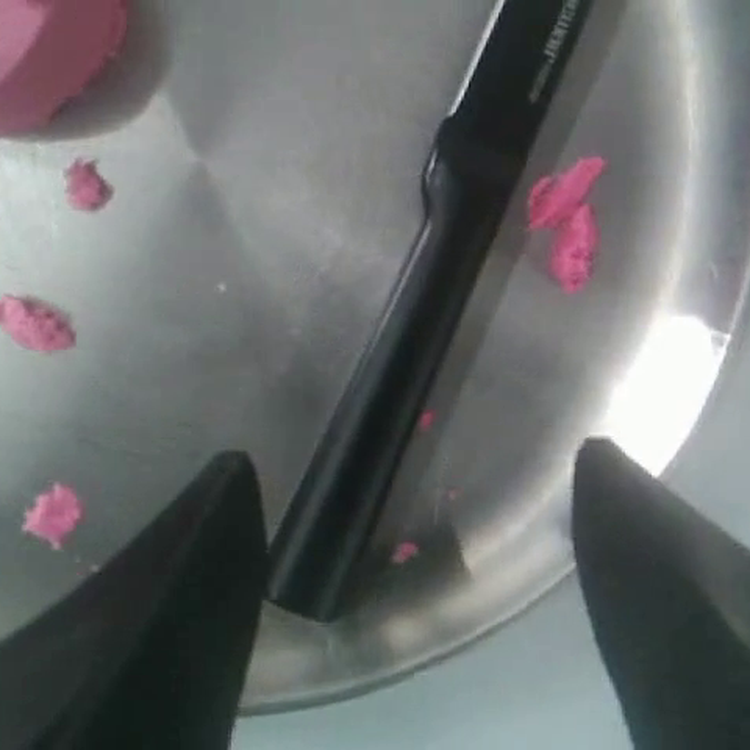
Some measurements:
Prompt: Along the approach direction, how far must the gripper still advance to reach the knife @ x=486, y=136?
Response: 75 mm

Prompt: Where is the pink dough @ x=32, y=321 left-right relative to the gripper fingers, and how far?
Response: 84 mm left

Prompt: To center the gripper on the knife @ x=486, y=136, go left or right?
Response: right

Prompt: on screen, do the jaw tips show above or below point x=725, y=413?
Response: below

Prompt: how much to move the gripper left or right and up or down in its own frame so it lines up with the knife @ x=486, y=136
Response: 21 mm right; 54 mm up

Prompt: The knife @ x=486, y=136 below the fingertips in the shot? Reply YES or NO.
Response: NO

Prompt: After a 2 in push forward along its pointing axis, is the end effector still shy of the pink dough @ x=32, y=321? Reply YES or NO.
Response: YES

